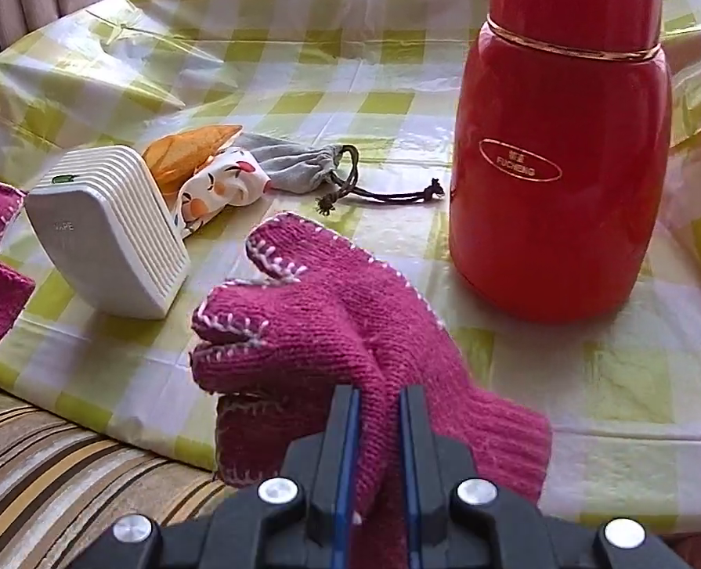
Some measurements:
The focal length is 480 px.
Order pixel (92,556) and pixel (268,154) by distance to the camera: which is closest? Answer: Pixel (92,556).
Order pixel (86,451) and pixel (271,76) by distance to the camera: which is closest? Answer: Pixel (86,451).
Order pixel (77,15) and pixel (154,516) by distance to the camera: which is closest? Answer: Pixel (154,516).
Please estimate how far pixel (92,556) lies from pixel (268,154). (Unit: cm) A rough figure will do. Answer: 42cm.
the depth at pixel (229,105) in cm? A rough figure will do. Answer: 58cm.
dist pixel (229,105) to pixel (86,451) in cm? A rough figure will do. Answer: 47cm.
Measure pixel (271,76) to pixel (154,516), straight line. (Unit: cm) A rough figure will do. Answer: 55cm.
